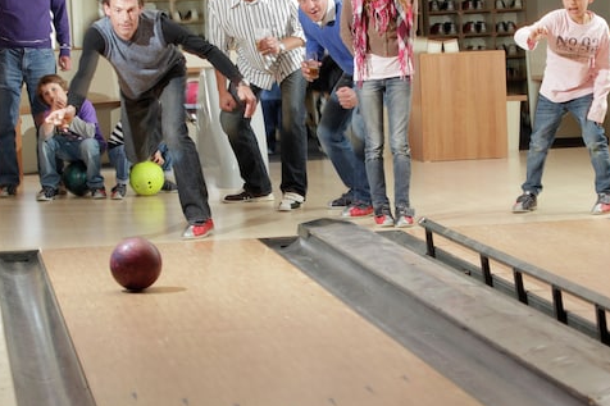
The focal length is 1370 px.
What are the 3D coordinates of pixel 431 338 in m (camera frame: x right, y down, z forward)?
(0.40, 0.43, 4.29)

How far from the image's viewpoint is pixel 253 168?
7.96m

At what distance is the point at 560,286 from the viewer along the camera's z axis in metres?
4.57

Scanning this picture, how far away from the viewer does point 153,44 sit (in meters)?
6.32

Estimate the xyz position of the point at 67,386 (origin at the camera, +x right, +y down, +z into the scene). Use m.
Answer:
(-0.69, 0.53, 3.99)

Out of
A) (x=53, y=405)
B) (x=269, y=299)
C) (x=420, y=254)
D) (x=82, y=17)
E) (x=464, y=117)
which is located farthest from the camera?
(x=82, y=17)

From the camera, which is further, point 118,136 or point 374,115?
point 118,136

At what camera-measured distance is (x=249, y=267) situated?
570cm

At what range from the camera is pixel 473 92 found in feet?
32.6

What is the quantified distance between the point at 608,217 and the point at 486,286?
1.84 metres

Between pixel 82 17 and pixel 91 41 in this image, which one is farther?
pixel 82 17

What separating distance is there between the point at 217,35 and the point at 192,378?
3762 mm

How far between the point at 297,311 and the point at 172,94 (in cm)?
191

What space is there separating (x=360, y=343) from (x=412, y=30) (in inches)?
99.9

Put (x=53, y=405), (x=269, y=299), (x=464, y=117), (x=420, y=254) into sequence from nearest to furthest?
(x=53, y=405) < (x=269, y=299) < (x=420, y=254) < (x=464, y=117)

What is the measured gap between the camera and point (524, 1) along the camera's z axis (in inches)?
699

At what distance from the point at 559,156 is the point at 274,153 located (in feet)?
9.45

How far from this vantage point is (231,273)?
556 centimetres

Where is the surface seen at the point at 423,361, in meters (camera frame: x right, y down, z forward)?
(0.35, 0.46, 3.99)

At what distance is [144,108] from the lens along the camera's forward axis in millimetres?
6501

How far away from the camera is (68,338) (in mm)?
4484

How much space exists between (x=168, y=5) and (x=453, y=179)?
30.4 feet
